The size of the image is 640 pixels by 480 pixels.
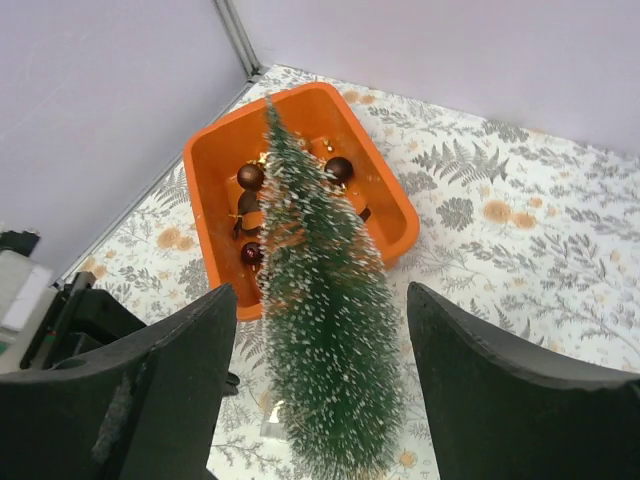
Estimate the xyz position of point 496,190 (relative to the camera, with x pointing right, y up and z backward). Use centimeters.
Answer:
(27.2, 8.5, -61.4)

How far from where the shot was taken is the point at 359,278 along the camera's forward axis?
245 mm

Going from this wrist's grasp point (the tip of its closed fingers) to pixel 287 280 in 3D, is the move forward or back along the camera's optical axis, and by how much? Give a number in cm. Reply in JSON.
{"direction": "forward", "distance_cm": 9.3}

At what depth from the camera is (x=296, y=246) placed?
233mm

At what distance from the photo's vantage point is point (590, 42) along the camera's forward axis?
50.3cm

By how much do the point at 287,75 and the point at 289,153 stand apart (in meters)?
0.738

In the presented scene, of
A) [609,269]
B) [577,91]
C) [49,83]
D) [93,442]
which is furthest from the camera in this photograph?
[49,83]

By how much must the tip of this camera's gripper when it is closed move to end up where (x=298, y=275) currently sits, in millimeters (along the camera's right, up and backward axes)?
(-14, 0, -91)

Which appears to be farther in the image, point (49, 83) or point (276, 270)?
point (49, 83)

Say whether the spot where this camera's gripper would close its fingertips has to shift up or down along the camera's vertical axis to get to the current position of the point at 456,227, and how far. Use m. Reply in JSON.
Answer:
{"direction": "up", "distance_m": 0.045}

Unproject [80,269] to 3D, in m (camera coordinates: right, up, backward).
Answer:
(-0.457, -0.047, -0.728)

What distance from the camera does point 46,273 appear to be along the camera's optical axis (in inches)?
7.73

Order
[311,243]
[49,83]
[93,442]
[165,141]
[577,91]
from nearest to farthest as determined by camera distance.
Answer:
[93,442], [311,243], [577,91], [49,83], [165,141]

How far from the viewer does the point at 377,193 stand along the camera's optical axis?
582 millimetres

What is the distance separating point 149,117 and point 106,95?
0.096 meters

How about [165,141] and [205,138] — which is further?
[165,141]

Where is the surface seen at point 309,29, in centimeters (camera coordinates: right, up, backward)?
(-2.8, 42.3, -76.6)

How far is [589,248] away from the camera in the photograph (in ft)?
1.755

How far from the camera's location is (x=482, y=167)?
25.25 inches

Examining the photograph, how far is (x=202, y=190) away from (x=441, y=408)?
0.581 meters

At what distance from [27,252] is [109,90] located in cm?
65.1

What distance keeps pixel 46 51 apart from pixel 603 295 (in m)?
0.896

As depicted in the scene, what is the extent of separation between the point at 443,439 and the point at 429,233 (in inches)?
20.40

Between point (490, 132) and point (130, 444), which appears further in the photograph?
point (490, 132)

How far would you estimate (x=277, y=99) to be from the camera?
0.677 m

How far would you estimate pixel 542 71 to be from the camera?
1.872 ft

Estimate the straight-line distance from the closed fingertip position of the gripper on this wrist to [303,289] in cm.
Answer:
9.5
